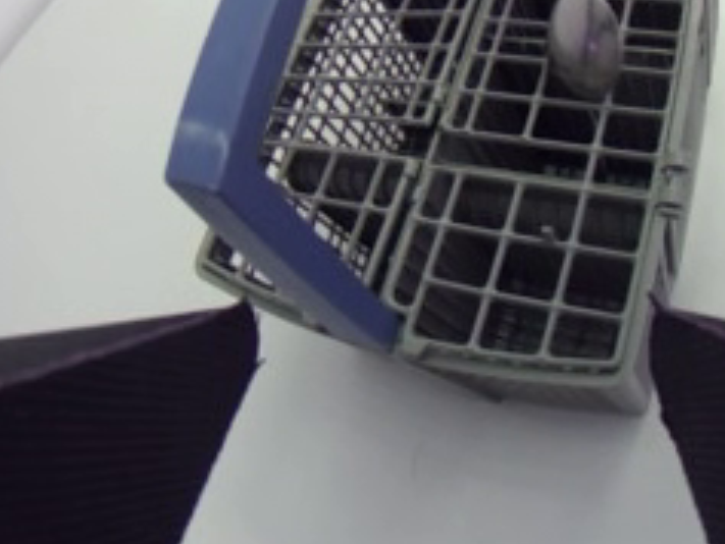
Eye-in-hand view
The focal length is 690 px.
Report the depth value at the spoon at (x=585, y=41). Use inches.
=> 7.5in
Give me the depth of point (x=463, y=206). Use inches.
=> 8.3in
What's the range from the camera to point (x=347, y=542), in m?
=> 0.310m
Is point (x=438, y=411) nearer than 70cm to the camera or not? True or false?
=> true
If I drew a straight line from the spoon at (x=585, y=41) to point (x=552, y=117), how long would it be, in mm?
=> 28mm
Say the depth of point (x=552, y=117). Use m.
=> 0.209m
